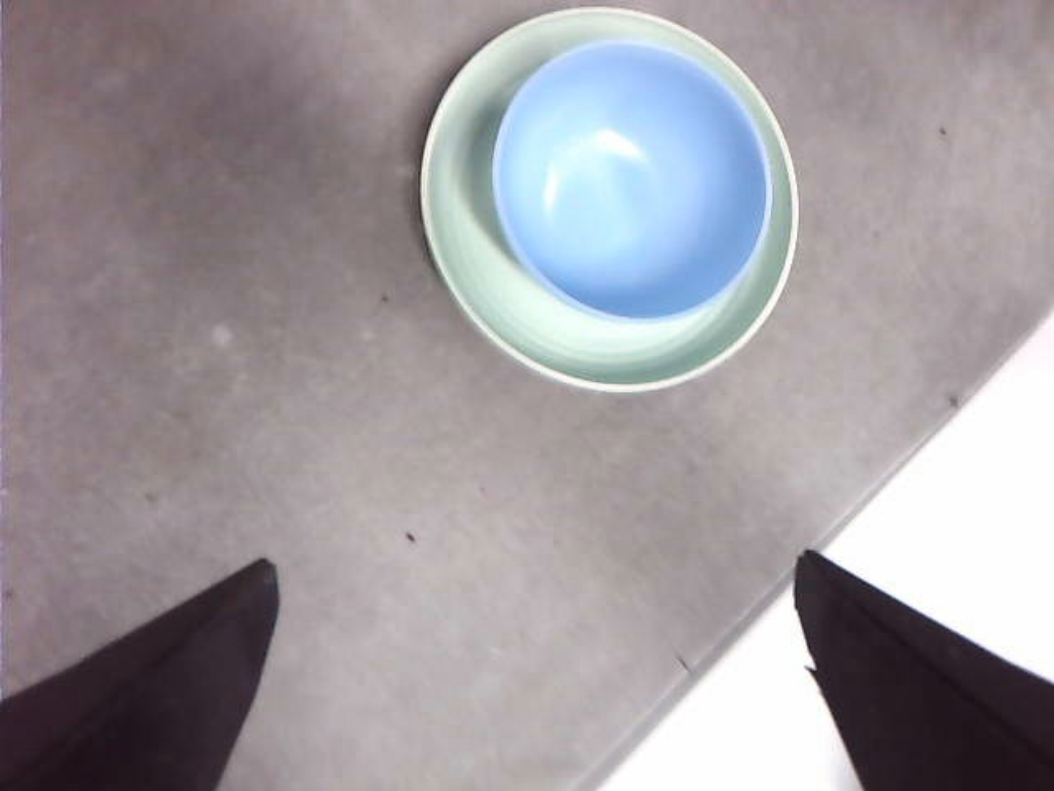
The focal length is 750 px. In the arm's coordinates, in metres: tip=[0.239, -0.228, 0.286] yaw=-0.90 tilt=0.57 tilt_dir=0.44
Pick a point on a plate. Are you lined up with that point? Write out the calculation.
Plate: pixel (494, 289)
Spot straight below the gripper: (469, 553)
Gap right in the image ≈ 0.010 m
Gap up in the image ≈ 0.135 m
Image right, in the arm's axes = (cos(yaw), sin(yaw)) = (cos(-0.90), sin(-0.90)) = (0.622, -0.783)
Image up, in the arm's axes = (-sin(yaw), cos(yaw)) = (0.783, 0.622)
Move = gap right * image right + gap up * image up = 0.010 * (0.622, -0.783) + 0.135 * (0.783, 0.622) = (0.112, 0.076) m
Goal = tip + move = (0.239, -0.228) + (0.112, 0.076) = (0.351, -0.152) m
Distance to move = sqrt(0.112^2 + 0.076^2) = 0.135 m
Lined up (within 0.02 m)? 0.135 >= 0.02, so no
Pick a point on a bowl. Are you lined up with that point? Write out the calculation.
Bowl: pixel (631, 173)
Spot straight below the gripper: (469, 553)
Gap right in the image ≈ 0.084 m
Gap up in the image ≈ 0.203 m
Image right, in the arm's axes = (cos(yaw), sin(yaw)) = (cos(-0.90), sin(-0.90)) = (0.622, -0.783)
Image up, in the arm's axes = (-sin(yaw), cos(yaw)) = (0.783, 0.622)
Move = gap right * image right + gap up * image up = 0.084 * (0.622, -0.783) + 0.203 * (0.783, 0.622) = (0.211, 0.060) m
Goal = tip + move = (0.239, -0.228) + (0.211, 0.060) = (0.450, -0.168) m
Distance to move = sqrt(0.211^2 + 0.060^2) = 0.219 m
Lined up (within 0.02 m)? 0.219 >= 0.02, so no
